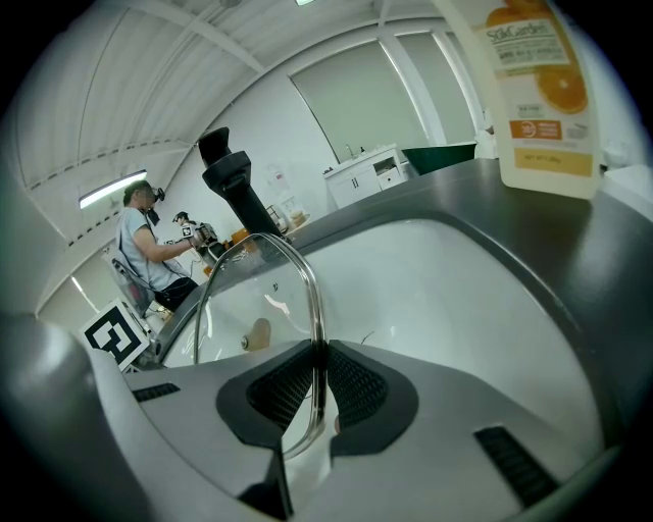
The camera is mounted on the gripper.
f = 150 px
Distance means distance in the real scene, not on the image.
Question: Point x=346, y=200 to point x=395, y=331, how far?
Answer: 2.06 m

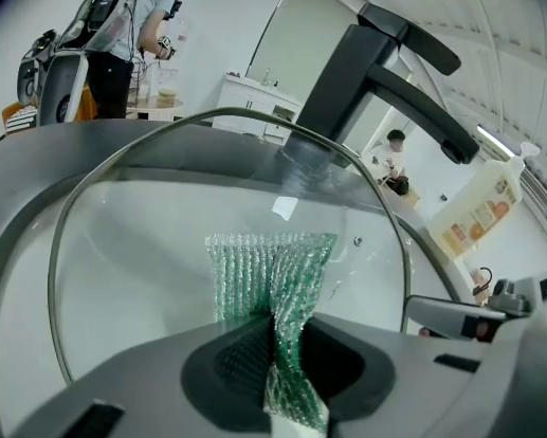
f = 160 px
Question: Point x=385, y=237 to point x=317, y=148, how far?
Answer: 0.20 m

